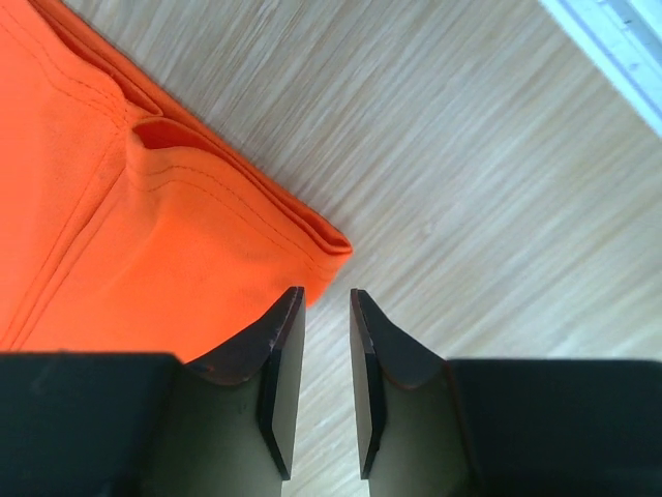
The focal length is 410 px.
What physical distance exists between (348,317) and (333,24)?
126 millimetres

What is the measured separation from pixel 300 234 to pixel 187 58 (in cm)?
8.1

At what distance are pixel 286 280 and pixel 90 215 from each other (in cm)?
9.1

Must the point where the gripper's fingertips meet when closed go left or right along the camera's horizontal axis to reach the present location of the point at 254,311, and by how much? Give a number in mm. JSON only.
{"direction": "left", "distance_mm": 34}

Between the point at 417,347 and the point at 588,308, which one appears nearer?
the point at 417,347

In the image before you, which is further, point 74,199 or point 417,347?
point 74,199

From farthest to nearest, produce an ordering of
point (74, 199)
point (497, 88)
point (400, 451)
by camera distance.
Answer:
point (74, 199) > point (497, 88) > point (400, 451)

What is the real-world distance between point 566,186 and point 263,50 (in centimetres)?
13.3

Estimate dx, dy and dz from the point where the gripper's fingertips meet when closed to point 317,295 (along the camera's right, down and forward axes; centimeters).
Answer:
(-0.4, 0.4, 3.9)

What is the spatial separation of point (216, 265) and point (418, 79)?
0.115 metres

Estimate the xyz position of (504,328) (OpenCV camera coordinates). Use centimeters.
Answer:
(8.3, 3.9, 19.6)

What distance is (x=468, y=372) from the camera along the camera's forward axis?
3.5cm

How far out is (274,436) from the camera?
80mm

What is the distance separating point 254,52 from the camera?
151 mm

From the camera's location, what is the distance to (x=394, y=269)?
18.5 cm

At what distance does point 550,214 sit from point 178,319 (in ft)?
0.585

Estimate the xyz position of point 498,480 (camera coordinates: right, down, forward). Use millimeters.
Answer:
(12, 17, 30)

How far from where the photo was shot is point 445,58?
0.149m

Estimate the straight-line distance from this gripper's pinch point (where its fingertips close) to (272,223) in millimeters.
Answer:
43

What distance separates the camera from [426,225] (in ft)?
0.576

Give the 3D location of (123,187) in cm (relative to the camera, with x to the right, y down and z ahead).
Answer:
(-8.8, -2.5, 17.0)

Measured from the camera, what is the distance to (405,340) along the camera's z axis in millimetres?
95

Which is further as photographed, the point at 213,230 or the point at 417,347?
the point at 213,230

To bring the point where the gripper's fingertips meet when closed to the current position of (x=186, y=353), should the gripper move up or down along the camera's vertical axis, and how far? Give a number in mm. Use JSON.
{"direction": "down", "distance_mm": 36}

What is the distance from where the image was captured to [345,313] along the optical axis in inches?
7.72

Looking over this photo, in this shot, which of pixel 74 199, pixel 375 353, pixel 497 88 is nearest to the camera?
pixel 375 353

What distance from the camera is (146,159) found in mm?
153
